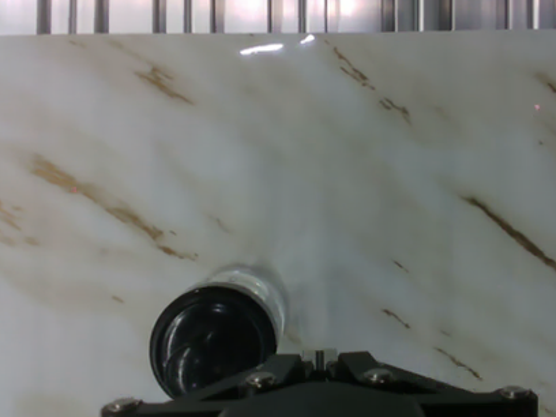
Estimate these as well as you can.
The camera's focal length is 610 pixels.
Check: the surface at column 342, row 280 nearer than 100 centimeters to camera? Yes.
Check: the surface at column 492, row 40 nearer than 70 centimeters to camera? Yes.
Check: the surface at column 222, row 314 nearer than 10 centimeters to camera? No.
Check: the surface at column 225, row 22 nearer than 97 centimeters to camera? Yes.
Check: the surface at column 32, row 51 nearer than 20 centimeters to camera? No.
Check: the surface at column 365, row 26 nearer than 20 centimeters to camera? No.
